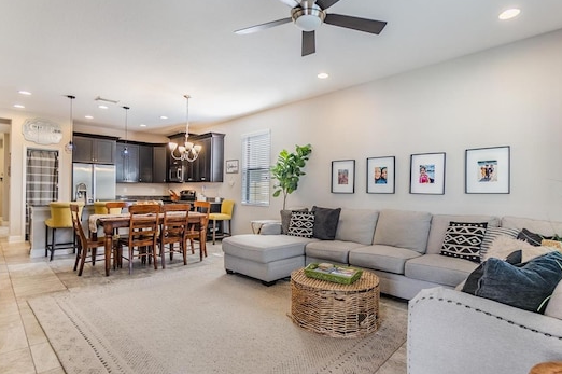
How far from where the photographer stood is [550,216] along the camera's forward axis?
10.2ft

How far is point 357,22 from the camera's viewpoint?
245 cm

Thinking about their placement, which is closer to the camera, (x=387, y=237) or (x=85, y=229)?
(x=387, y=237)

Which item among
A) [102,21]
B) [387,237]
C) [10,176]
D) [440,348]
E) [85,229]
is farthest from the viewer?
[10,176]

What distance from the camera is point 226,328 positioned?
2563 mm

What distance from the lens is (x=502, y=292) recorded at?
1423mm

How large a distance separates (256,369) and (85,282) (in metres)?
2.87

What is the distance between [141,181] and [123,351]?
7.02 meters

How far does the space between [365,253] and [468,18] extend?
2.49 meters

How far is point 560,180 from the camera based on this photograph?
3.03m

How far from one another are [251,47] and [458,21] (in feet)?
6.84

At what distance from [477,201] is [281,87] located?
314 cm

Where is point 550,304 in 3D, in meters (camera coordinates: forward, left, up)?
(1.32, -1.18, -0.51)

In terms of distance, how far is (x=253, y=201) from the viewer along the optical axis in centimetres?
652

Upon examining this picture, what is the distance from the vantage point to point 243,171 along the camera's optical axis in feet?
22.2

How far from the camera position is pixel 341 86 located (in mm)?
4839

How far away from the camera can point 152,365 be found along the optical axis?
2.02 metres

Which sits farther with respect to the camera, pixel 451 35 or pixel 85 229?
pixel 85 229

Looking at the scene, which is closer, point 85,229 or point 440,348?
point 440,348

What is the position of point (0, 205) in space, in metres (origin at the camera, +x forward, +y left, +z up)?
(10.09, 9.11, -0.61)

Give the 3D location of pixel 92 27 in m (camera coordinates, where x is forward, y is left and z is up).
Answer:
(3.17, 1.89, 1.59)

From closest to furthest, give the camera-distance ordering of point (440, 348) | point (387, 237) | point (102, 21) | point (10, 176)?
point (440, 348)
point (102, 21)
point (387, 237)
point (10, 176)

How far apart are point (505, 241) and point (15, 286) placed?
5245 millimetres
